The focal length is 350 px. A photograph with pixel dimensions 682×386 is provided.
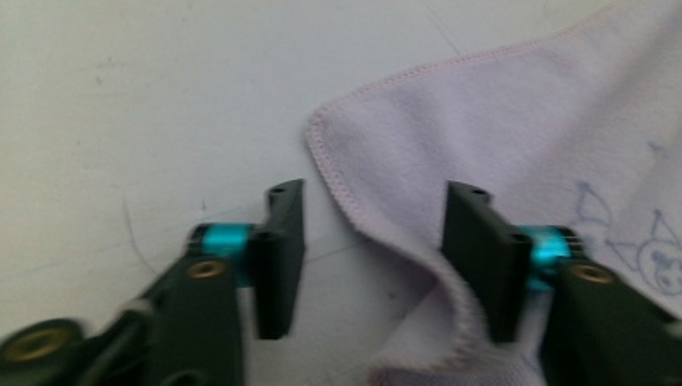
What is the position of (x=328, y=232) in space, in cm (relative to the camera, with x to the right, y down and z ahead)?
(-0.4, 1.3, 11.2)

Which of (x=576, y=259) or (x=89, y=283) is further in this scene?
(x=89, y=283)

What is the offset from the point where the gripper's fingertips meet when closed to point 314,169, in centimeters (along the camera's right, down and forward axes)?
(-1.9, -1.5, 0.4)

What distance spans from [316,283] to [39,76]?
0.134m

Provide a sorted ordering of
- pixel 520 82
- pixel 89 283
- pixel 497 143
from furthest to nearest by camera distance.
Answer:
1. pixel 520 82
2. pixel 497 143
3. pixel 89 283

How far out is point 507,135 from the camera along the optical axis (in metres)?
0.124

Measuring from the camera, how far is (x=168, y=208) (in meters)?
0.112

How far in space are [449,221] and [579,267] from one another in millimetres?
30

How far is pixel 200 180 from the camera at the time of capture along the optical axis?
0.117 meters

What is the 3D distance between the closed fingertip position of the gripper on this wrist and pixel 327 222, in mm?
14

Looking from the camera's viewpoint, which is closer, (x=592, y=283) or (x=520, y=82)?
(x=592, y=283)

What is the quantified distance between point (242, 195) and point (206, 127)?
0.106 feet

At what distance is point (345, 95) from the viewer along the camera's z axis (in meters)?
0.141

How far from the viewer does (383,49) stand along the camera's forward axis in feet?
0.518

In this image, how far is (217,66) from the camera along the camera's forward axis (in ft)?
0.472

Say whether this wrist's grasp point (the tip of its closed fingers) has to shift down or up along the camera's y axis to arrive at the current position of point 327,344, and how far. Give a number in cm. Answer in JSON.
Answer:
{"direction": "down", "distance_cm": 3.5}

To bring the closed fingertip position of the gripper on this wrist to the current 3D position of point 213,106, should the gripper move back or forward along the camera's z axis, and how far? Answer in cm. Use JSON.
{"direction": "forward", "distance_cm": 2.0}

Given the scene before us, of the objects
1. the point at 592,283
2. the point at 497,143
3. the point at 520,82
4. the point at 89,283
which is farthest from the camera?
the point at 520,82

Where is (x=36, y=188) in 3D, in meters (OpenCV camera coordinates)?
(-0.098, -0.001, 0.111)

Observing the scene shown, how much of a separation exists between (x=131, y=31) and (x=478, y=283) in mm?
168

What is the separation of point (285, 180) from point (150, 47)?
88mm

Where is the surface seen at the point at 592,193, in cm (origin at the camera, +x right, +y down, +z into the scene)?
(7.6, 0.0, 10.5)

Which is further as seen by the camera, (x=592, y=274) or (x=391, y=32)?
(x=391, y=32)

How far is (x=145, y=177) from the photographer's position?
0.381 feet

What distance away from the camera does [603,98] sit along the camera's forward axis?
0.144 m

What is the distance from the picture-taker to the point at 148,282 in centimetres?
10.0

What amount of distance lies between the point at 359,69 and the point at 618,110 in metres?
0.105
